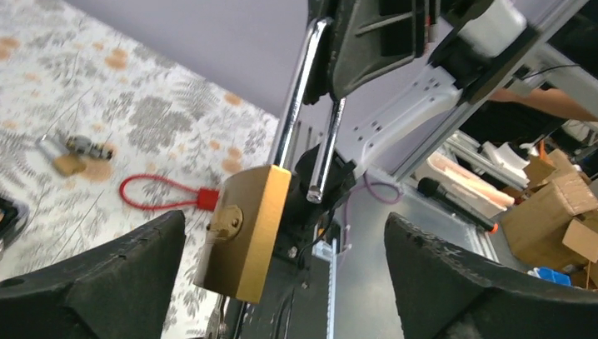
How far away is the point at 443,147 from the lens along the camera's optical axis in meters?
1.228

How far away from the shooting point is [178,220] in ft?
0.455

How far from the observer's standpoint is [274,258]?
20.79 inches

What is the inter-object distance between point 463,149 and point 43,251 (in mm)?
1279

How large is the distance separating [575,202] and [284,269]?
2981 mm

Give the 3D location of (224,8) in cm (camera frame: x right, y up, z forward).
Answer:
(-15.3, 32.9, 73.0)

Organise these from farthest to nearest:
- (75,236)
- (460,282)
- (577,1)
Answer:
(577,1) > (75,236) > (460,282)

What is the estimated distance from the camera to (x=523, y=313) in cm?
6.1

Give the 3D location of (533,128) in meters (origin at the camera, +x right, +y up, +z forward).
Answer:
(0.833, 0.145, 1.295)

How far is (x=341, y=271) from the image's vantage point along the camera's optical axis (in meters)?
0.582

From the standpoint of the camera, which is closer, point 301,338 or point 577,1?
point 301,338

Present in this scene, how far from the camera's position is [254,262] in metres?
0.112

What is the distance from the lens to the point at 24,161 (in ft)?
1.424

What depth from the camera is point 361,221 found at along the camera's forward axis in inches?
27.66

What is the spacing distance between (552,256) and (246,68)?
300.9cm

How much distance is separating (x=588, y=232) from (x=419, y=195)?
2.505 meters

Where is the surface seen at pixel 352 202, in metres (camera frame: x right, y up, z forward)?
(0.108, -0.068, 0.733)

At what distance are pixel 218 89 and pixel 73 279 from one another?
2.445 ft

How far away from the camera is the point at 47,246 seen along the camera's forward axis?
378mm

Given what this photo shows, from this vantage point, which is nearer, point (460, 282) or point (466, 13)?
point (460, 282)

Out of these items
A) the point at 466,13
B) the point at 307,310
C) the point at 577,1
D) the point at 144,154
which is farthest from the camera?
the point at 577,1

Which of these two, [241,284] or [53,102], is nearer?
[241,284]

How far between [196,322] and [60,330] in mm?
375
